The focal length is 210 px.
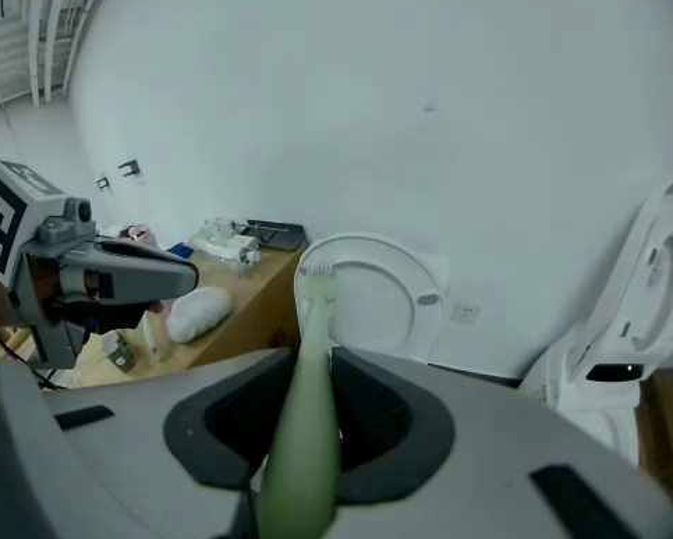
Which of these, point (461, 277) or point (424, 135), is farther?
point (461, 277)

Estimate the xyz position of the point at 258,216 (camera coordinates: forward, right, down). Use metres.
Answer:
(0.805, -0.320, -0.217)

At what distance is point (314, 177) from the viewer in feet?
2.023

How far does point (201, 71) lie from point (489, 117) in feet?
3.160

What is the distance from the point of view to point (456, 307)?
696 millimetres

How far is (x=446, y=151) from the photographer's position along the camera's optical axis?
444 millimetres

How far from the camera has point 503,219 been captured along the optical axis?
1.574 feet

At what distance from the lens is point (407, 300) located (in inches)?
17.60

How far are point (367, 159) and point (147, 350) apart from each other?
77.5 cm

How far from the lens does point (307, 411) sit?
0.285ft

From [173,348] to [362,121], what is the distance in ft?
2.446

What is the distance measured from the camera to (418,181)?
1.688 ft

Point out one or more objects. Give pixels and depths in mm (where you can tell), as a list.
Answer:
- lid [388,301]: 471 mm
- toilet brush [307,442]

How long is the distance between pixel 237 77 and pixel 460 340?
1.260 metres

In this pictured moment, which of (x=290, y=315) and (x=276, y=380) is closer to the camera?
(x=276, y=380)

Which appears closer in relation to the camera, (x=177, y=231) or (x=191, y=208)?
(x=191, y=208)

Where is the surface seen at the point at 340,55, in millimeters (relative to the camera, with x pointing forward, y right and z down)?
(377, 28, -536)

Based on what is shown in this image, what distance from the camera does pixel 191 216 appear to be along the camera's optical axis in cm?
100.8
